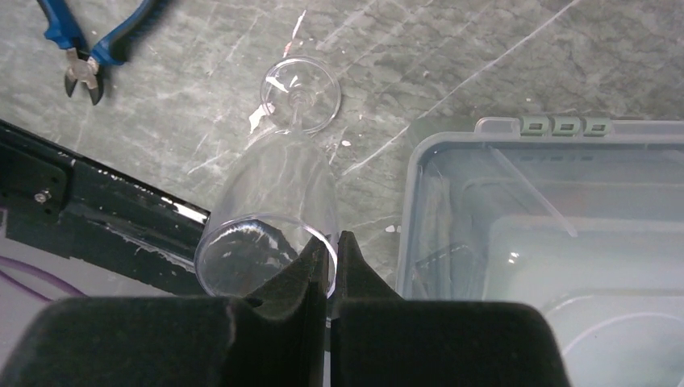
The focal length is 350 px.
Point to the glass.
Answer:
(275, 202)

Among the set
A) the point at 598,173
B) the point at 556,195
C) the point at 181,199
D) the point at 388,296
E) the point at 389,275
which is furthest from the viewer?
the point at 389,275

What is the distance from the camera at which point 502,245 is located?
151 mm

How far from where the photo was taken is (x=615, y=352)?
15.2 cm

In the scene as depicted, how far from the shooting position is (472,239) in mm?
177

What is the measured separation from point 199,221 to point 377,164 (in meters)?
0.198

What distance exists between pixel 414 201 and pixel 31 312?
0.481 m

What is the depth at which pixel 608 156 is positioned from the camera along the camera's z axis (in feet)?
0.704

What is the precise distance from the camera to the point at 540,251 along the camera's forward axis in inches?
5.70

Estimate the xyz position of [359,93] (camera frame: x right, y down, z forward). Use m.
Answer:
(0.010, -0.089, 0.316)

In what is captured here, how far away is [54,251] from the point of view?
0.384 meters

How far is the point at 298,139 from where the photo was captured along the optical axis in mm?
332

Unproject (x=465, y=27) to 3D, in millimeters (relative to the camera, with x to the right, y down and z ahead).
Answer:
(99, -139, 293)

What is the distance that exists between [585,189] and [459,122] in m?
0.147

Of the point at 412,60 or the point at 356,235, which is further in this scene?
the point at 356,235

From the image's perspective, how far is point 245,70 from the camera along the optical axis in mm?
307

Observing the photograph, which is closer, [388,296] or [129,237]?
[388,296]

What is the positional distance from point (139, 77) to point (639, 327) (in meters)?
0.384
